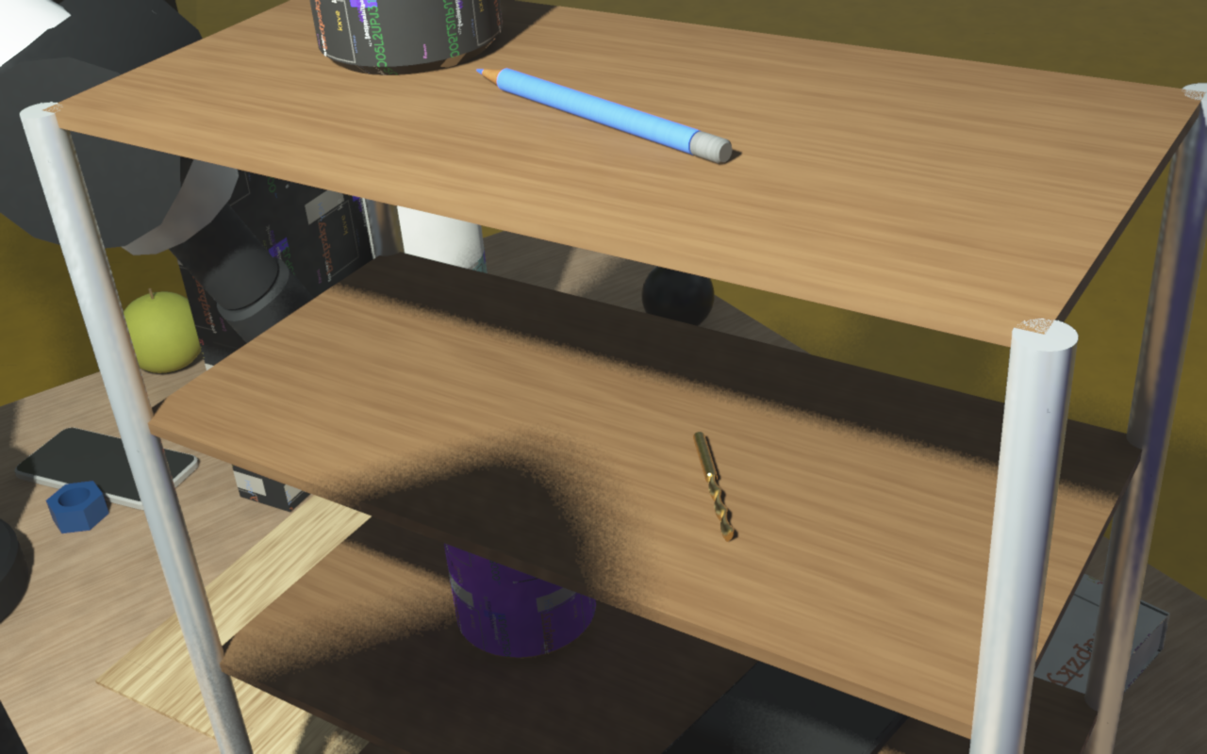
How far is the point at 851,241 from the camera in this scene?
1.397ft

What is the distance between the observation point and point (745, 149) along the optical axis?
19.25 inches

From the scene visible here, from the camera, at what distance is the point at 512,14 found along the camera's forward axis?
63.1 cm

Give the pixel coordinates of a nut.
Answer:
[77,507]

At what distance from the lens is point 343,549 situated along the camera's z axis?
803 millimetres

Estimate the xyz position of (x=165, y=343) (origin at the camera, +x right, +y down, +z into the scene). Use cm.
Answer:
(-39.2, -3.0, 125.5)

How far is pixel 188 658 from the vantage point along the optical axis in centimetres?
96.7

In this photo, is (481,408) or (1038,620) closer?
(1038,620)

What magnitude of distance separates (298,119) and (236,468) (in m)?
0.615

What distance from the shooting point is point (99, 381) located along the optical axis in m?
1.292

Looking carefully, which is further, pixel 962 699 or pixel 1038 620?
pixel 962 699

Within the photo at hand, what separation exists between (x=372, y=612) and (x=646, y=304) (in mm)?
573

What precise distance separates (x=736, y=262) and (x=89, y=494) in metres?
0.840

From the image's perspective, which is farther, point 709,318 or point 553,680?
point 709,318

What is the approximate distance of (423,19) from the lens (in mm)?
559

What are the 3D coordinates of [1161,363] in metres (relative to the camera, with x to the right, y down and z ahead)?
(0.221, -0.005, 0.555)

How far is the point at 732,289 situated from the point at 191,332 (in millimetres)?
1734

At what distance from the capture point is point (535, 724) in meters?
0.680
